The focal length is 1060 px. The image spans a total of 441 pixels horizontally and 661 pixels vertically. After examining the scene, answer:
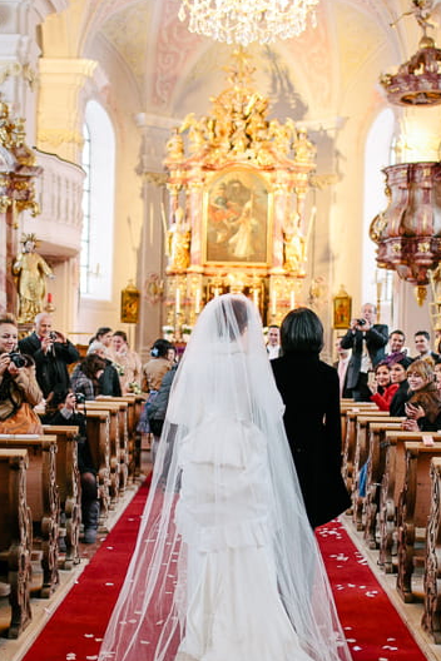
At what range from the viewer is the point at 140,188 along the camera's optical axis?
76.9 ft

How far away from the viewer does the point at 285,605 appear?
15.6ft

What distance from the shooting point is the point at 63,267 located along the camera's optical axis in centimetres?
1991

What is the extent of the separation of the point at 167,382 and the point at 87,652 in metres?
4.66

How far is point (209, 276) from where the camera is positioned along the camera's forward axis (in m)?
21.7

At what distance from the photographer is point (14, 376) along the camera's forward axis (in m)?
6.86

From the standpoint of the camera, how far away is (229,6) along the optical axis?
47.9 feet

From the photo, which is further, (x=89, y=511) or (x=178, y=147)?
(x=178, y=147)

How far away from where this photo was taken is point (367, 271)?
22839 mm

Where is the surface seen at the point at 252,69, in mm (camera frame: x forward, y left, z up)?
(21187, -629, 5112)

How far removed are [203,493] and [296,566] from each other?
1.81 ft

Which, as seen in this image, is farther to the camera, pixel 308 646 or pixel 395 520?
pixel 395 520

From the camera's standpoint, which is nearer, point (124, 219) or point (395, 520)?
point (395, 520)

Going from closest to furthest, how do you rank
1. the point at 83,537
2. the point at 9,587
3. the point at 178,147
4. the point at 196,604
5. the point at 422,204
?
the point at 196,604
the point at 9,587
the point at 83,537
the point at 422,204
the point at 178,147

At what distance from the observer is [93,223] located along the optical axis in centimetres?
2293

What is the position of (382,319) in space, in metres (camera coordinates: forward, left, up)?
(21.45, -3.27, 0.21)

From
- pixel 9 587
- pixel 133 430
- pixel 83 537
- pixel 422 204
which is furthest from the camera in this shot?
pixel 422 204

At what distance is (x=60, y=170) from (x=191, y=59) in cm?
594

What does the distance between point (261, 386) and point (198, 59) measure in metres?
19.7

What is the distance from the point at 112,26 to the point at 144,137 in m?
2.38

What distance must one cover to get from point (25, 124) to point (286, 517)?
11.6 m

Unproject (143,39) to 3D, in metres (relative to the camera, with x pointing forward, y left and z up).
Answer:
(22.75, 1.61, 6.10)

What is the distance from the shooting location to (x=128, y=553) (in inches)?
306
